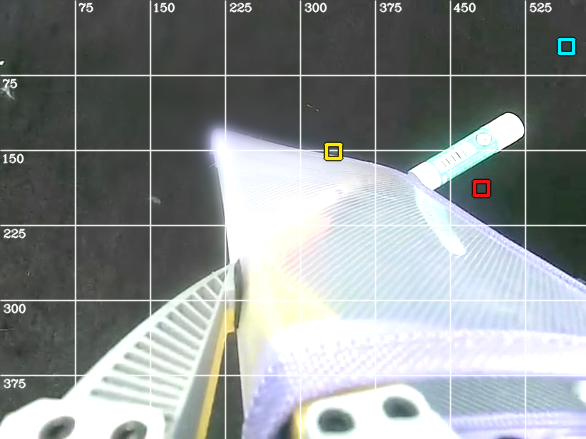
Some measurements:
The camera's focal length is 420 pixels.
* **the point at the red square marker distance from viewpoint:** 0.298 meters
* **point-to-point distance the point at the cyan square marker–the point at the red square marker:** 0.119 meters
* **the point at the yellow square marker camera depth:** 0.286 meters
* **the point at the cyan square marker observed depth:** 0.298 meters
